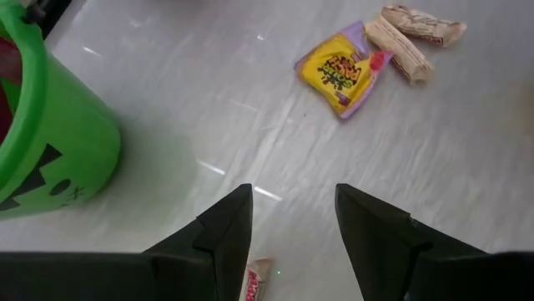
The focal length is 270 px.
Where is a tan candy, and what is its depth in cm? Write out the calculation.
Location: (418, 24)
Opposite edges: (381, 14), (460, 36)
Apparent size = √((460 - 381)² + (36 - 14)²) = 82 px
Physical size ≈ 7.8 cm
Distance from the camera = focal length × physical size / apparent size = 270 × 7.8 / 82 = 25.7 cm
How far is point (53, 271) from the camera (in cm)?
3.6
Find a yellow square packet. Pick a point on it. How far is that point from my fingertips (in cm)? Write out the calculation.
Where the fingertips would meet: pixel (294, 200), depth ≈ 11.0 cm
Yellow square packet: pixel (340, 68), depth ≈ 26.7 cm
Ahead = object depth - fingertip depth = 26.7 - 11.0 = 15.7 cm
Right of the fingertips ≈ 6.0 cm
Down from the fingertips ≈ -10.3 cm
Straight-line distance = √(ahead² + right² + down²) = √(15.7² + 6.0² + (-10.3)²) = 19.7 cm
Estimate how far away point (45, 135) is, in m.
0.156
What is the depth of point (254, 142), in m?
0.267
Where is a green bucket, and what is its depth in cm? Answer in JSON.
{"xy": [60, 147], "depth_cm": 17.5}
